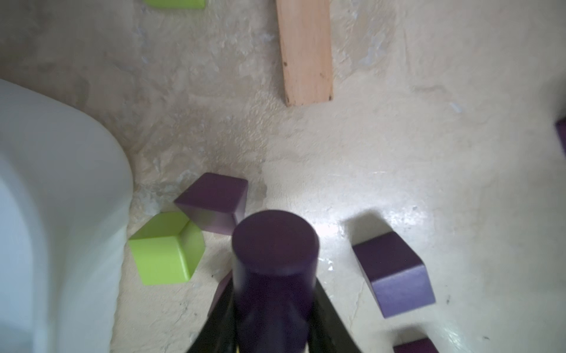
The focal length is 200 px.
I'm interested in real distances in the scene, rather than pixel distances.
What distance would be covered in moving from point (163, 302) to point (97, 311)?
0.046 m

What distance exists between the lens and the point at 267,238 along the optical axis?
0.065 metres

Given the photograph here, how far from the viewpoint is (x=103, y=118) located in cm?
12.3

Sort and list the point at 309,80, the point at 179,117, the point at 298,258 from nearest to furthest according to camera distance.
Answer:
the point at 298,258
the point at 309,80
the point at 179,117

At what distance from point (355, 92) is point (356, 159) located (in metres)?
0.037

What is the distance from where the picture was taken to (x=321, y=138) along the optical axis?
4.73 inches

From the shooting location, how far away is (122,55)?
113mm

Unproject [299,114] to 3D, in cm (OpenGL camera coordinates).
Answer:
(1.5, 3.1, -11.7)

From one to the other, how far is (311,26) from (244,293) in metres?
0.107

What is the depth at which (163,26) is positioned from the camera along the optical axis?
0.354 ft

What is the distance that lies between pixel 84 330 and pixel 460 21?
0.260 metres

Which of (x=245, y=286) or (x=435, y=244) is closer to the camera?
(x=245, y=286)

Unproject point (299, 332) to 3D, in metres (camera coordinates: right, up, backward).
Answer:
(0.009, -0.053, -0.069)

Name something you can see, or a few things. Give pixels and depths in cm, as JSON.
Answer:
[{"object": "dark purple cylinder", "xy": [276, 259], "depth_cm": 5.9}, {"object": "wooden bar", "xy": [306, 51], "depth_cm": 9.5}, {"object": "green cube", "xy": [166, 247], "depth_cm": 11.0}]

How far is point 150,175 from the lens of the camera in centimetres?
13.1

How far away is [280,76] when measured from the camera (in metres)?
0.112

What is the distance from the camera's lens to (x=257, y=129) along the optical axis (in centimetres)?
12.0

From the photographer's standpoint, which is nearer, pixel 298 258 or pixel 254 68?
pixel 298 258
